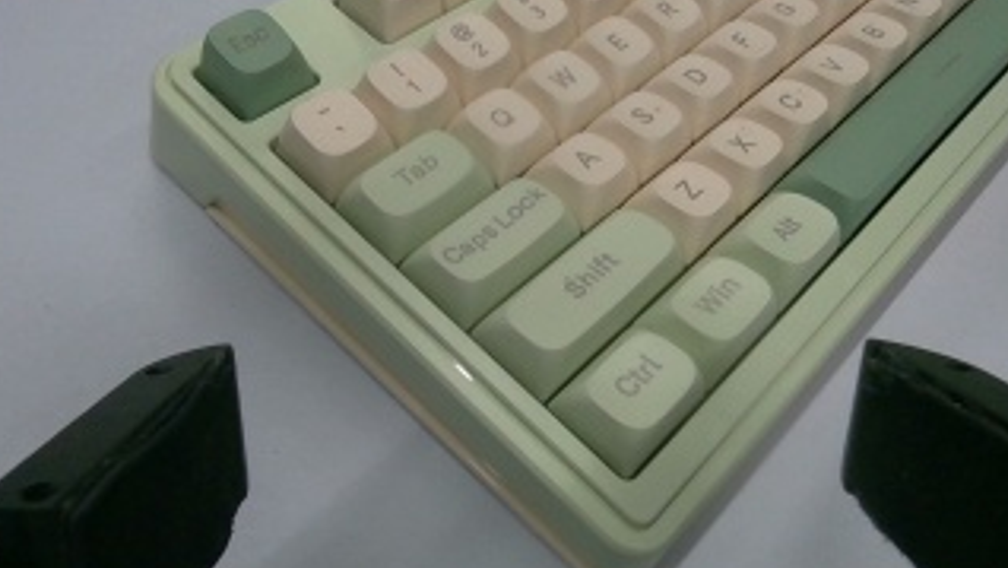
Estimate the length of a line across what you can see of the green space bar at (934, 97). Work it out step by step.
Actual size ≈ 1.7 cm
Endpoints: (904, 67), (956, 119)
Size in pixels = sqrt((956 - 904)^2 + (119 - 67)^2) = 74 px
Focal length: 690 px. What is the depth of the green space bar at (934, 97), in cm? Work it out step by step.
Distance = focal length * actual size / size in pixels = 690 * 1.7 / 74 = 15.9 cm
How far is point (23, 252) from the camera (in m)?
0.157
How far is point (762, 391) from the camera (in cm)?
12.0
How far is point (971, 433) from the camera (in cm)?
7.2
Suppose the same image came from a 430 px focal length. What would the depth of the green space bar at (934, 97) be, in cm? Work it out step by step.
Distance = focal length * actual size / size in pixels = 430 * 1.7 / 74 = 9.9 cm
